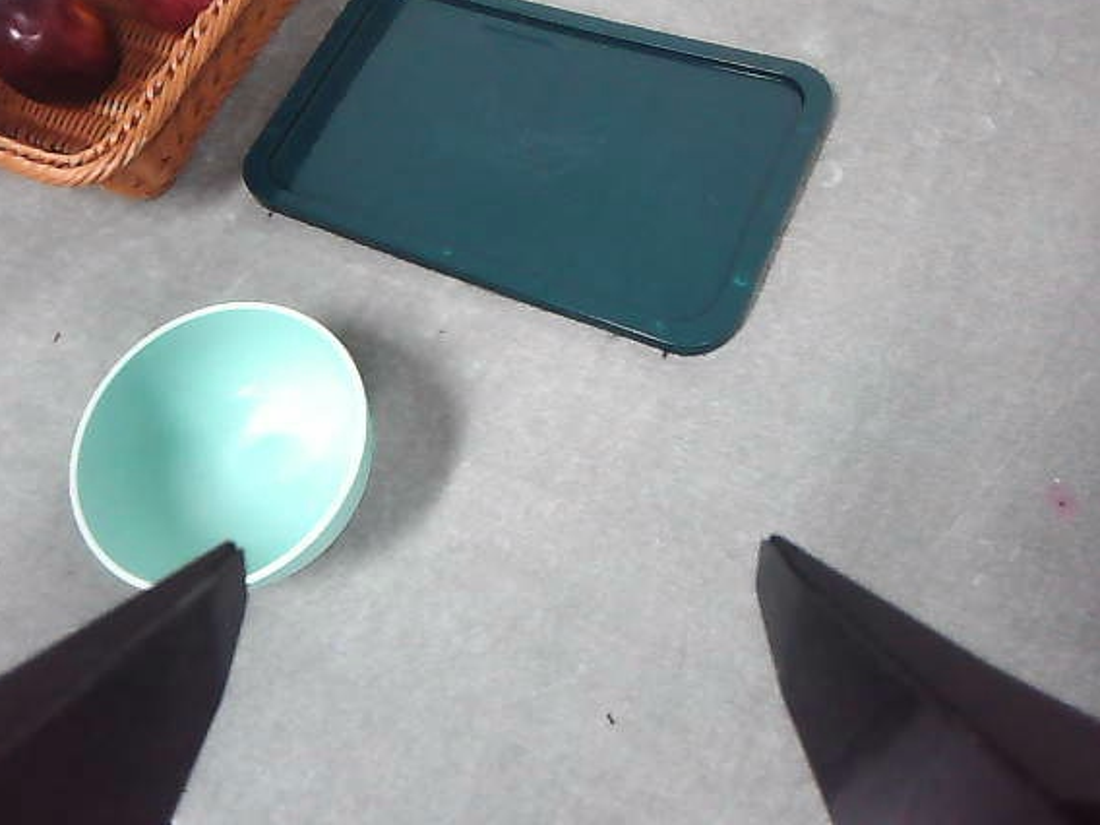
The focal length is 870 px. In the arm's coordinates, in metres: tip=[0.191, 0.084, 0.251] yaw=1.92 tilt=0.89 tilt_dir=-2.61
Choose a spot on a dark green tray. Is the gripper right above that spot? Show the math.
Dark green tray: at (545, 150)
Where the gripper would land: (633, 733)
Gap right in the picture ≈ -0.024 m
Gap up in the picture ≈ 0.267 m
Picture right, in the arm's axes = (cos(yaw), sin(yaw)) = (cos(1.92), sin(1.92)) = (-0.342, 0.940)
Picture up, in the arm's axes = (-sin(yaw), cos(yaw)) = (-0.940, -0.342)
Move = gap right × picture right + gap up × picture up = -0.024 × (-0.342, 0.940) + 0.267 × (-0.940, -0.342) = (-0.243, -0.114) m
New position = tip + move = (0.191, 0.084) + (-0.243, -0.114) = (-0.052, -0.030) m
Distance to move = √((-0.243)² + (-0.114)²) = 0.268 m
Lined up (within 0.02 m)? 0.268 ≥ 0.02, so no
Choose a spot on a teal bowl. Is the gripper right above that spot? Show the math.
Teal bowl: at (225, 440)
Where the gripper would land: (633, 733)
Gap right in the picture ≈ -0.175 m
Gap up in the picture ≈ 0.123 m
Picture right, in the arm's axes = (cos(yaw), sin(yaw)) = (cos(1.92), sin(1.92)) = (-0.342, 0.940)
Picture up, in the arm's axes = (-sin(yaw), cos(yaw)) = (-0.940, -0.342)
Move = gap right × picture right + gap up × picture up = -0.175 × (-0.342, 0.940) + 0.123 × (-0.940, -0.342) = (-0.056, -0.207) m
New position = tip + move = (0.191, 0.084) + (-0.056, -0.207) = (0.135, -0.123) m
Distance to move = √((-0.056)² + (-0.207)²) = 0.214 m
Lined up (within 0.02 m)? 0.214 ≥ 0.02, so no
